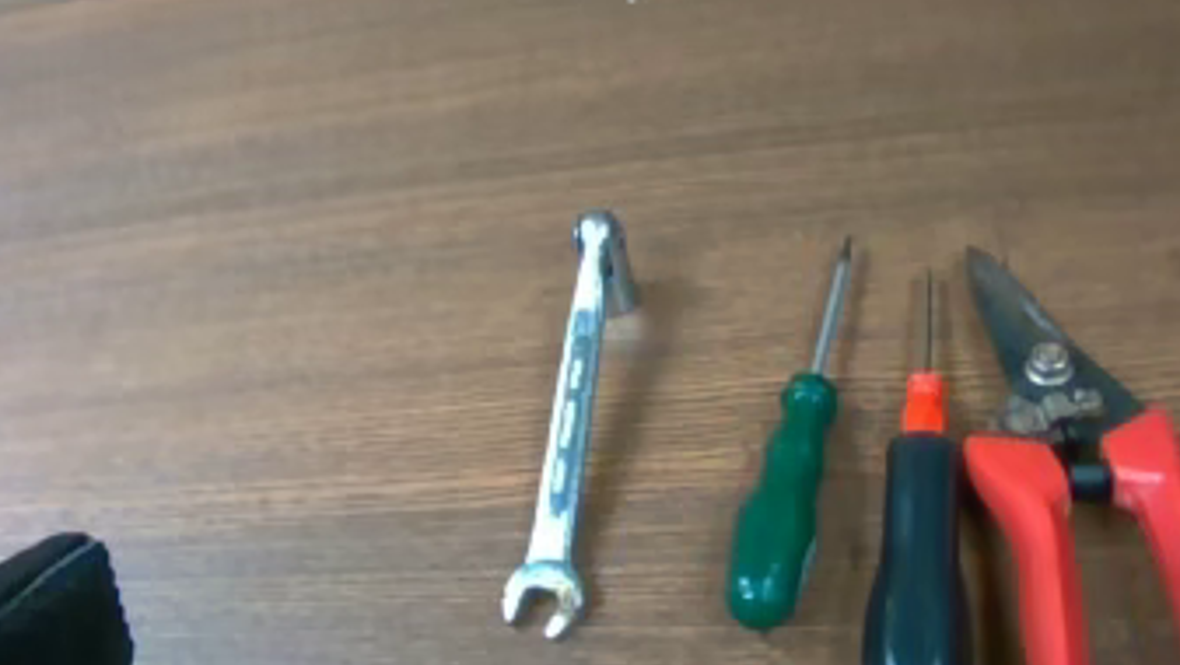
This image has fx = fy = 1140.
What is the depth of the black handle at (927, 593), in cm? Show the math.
Real span ≈ 1.9 cm
Endpoints: (873, 593), (964, 593)
Span in the image = 964 - 873 = 91 px
Depth = focal length · real span / span in the image = 1140 · 1.9 / 91 = 23.8 cm
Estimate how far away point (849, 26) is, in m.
0.474
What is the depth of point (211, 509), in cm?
32.5
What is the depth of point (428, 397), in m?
0.346
